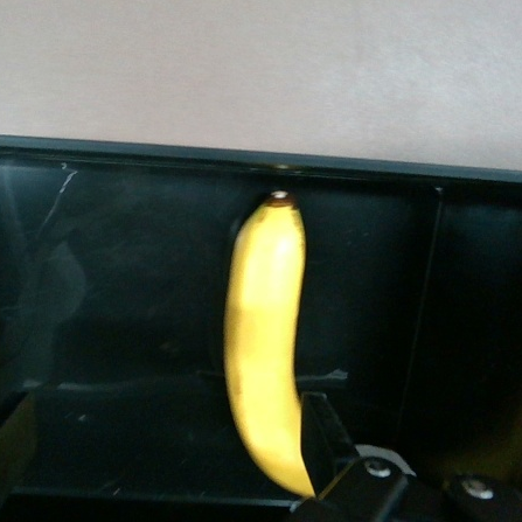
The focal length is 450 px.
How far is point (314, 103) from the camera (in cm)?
24.7
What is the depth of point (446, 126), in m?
0.250
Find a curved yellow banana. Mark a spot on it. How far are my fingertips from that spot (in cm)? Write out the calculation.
Where the fingertips would meet: at (168, 417), depth ≈ 16.4 cm
Curved yellow banana: at (266, 273), depth ≈ 22.9 cm
Forward = object depth - fingertip depth = 22.9 - 16.4 = 6.5 cm
Right of the fingertips ≈ 4.6 cm
Down from the fingertips ≈ -4.9 cm
Distance = √(forward² + right² + down²) = √(6.5² + 4.6² + (-4.9)²) = 9.3 cm
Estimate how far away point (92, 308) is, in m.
0.270
